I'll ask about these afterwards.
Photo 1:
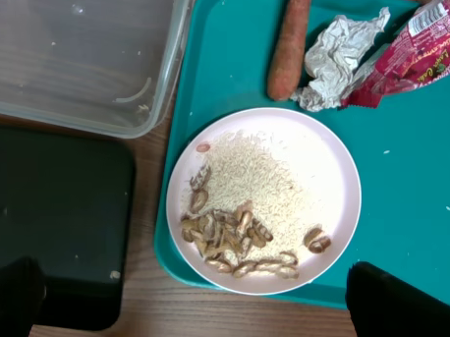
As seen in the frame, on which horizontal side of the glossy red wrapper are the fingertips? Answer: left
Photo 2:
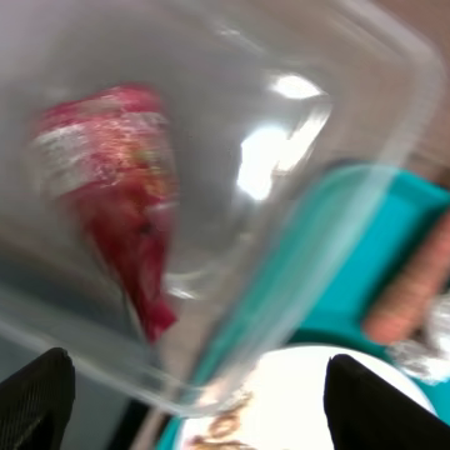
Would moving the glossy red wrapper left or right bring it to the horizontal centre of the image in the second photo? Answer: right
